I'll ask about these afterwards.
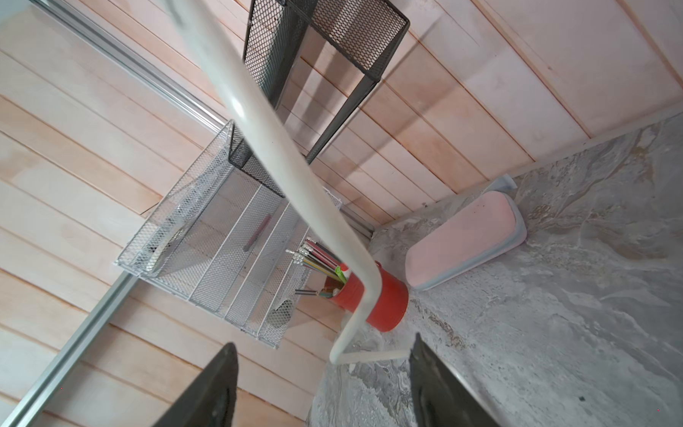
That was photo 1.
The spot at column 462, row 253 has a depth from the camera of 14 inches.
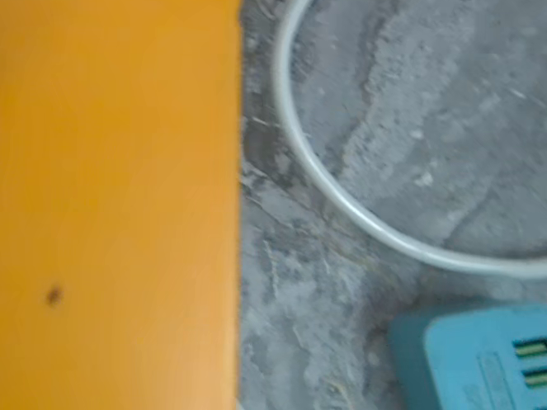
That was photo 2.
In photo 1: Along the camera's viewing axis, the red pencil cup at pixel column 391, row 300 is 17 inches out.
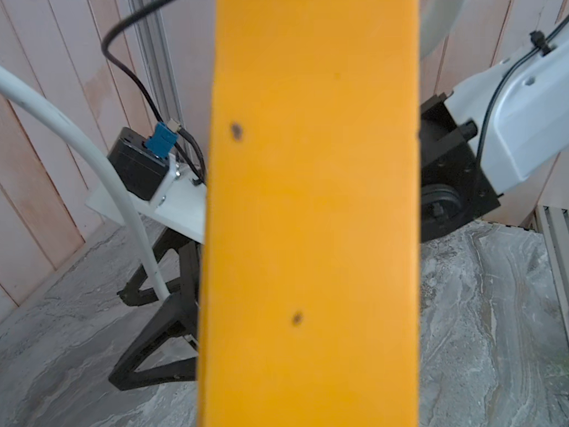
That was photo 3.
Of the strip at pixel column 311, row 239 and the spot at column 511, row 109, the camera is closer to the strip at pixel column 311, row 239.
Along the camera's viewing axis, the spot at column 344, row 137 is 2 inches out.
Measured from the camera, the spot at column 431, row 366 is 17 inches away.
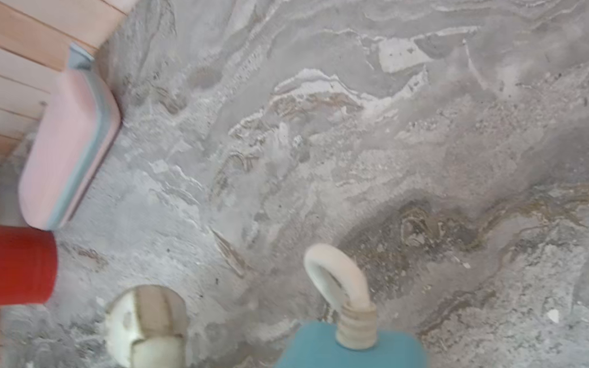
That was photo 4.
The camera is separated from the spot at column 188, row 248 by 14 inches.
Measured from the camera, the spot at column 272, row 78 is 12 inches away.
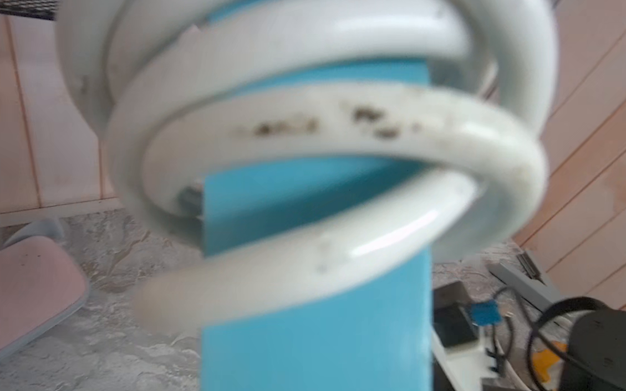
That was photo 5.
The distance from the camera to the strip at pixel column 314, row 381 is 2 inches.
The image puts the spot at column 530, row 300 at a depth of 23 inches.
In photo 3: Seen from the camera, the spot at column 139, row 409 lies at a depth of 16 inches.
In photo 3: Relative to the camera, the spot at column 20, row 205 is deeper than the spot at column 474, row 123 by 12 inches.
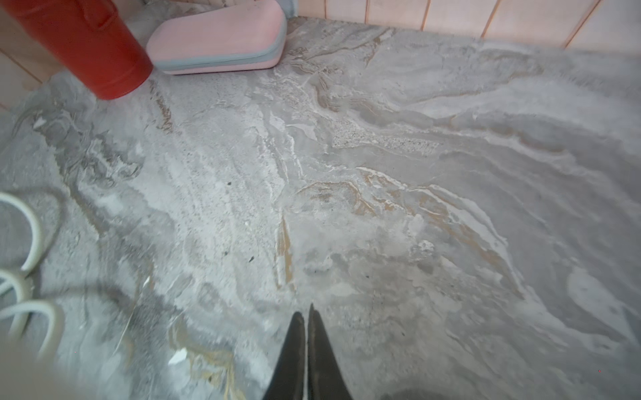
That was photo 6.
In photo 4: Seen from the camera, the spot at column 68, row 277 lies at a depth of 20 inches.
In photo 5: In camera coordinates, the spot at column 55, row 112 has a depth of 14 inches.
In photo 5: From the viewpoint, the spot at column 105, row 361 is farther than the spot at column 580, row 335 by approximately 4 inches.
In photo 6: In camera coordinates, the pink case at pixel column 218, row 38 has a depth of 10 inches.
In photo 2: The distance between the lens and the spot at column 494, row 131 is 11 inches.
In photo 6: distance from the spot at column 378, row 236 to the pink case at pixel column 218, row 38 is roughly 11 inches
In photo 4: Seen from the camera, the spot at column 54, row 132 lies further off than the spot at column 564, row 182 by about 12 inches.
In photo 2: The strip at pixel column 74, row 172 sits 2 inches from the camera.
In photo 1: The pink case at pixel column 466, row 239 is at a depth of 14 inches.
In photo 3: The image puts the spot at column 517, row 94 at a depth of 9 inches.
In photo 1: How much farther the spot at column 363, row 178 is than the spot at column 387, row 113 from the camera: 6 inches.
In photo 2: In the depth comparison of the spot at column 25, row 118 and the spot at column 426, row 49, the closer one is the spot at column 25, row 118.
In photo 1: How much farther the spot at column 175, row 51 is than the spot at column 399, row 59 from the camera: 6 inches.
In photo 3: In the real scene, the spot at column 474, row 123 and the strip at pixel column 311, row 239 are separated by 9 inches, point to point.
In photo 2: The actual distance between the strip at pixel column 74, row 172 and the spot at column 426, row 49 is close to 10 inches.
